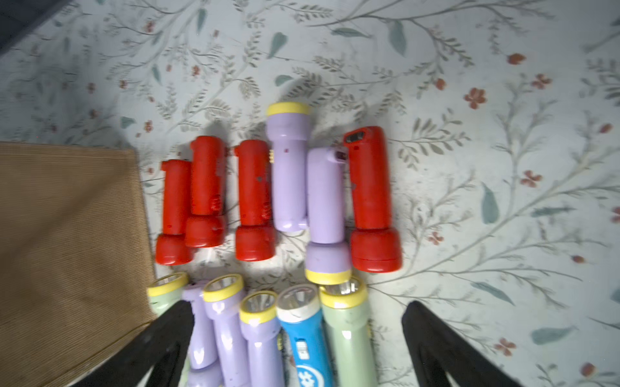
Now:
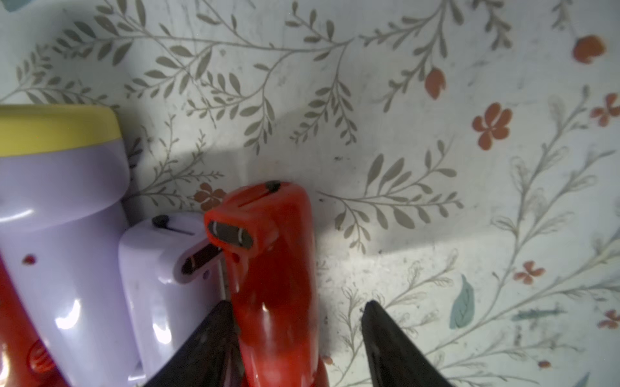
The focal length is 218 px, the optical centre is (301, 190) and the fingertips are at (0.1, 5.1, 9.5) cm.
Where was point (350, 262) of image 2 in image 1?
[408, 176]
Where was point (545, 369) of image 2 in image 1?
[581, 264]
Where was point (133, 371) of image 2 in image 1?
[301, 220]
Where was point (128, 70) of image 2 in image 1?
[311, 99]
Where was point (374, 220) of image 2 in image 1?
[419, 151]
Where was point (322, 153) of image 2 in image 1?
[389, 120]
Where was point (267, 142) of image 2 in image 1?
[364, 119]
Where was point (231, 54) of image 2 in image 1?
[350, 87]
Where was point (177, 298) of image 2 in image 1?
[334, 167]
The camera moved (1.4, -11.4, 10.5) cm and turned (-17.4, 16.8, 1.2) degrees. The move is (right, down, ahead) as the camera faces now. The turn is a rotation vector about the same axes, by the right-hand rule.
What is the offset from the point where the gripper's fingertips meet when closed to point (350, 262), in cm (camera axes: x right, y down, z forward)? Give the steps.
Same point in image 1: (408, 176)
Lens distortion: small
With the camera's turn undone = (408, 176) rotated by (17.4, -16.8, -1.2) degrees = (340, 109)
Disparity in y = 109 - 262 = -153 px
Pixels from centre = 109 - 190 = -81 px
Depth = (focal length × move down - pixels from centre × move ahead) / disparity = (218 × (-11.4) - (-81) × 10.5) / (-153) = (-2485.2 - (-850.5)) / (-153) = -1634.7 / (-153) = 10.7 cm
Right of the camera ≈ 2.4 cm
Down from the camera ≈ 3.3 cm
From the fingertips = (right, down, depth) - fingertips = (2.4, 3.3, 10.7) - (0.1, 5.1, 9.5) = (2.3, -1.8, 1.2) cm
Would closing now pinch that exact spot? no
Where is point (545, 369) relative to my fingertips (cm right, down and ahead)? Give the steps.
Same point in image 1: (581, 264)
Lens distortion: small
With the camera's turn undone = (581, 264) rotated by (17.4, -16.8, -1.2) degrees = (449, 182)
Disparity in y = 182 - 369 = -187 px
Pixels from centre = 182 - 190 = -8 px
Depth = (focal length × move down - pixels from centre × move ahead) / disparity = (218 × (-11.4) - (-8) × 10.5) / (-187) = (-2485.2 - (-84)) / (-187) = -2401.2 / (-187) = 12.8 cm
Right of the camera ≈ 14.4 cm
Down from the camera ≈ 9.8 cm
From the fingertips = (right, down, depth) - fingertips = (14.4, 9.8, 12.8) - (0.1, 5.1, 9.5) = (14.3, 4.7, 3.3) cm
Would closing now pinch that exact spot? no
